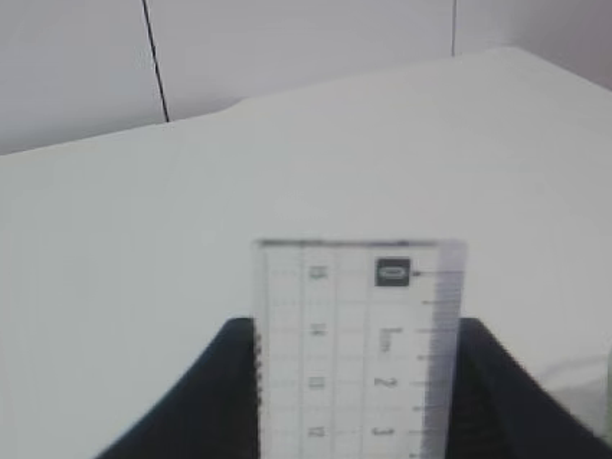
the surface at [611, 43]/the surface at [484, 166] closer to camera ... the surface at [484, 166]
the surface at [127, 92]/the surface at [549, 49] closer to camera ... the surface at [127, 92]
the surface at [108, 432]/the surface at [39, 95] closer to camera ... the surface at [108, 432]
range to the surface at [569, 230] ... 0.602m
